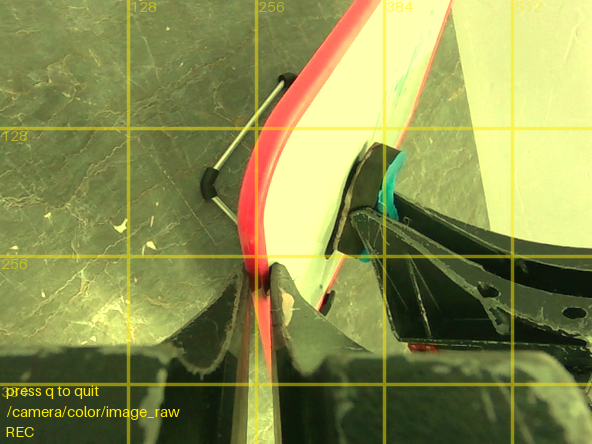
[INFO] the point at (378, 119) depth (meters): 0.207
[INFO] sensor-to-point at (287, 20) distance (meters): 0.385
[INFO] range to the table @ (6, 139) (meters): 0.220
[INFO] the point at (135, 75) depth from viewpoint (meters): 0.277
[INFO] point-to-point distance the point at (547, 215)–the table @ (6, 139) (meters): 0.740
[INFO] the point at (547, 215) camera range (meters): 0.681
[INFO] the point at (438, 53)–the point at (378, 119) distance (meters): 0.474
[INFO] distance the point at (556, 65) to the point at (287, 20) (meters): 0.450
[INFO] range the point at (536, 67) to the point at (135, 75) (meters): 0.605
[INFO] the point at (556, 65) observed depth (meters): 0.611
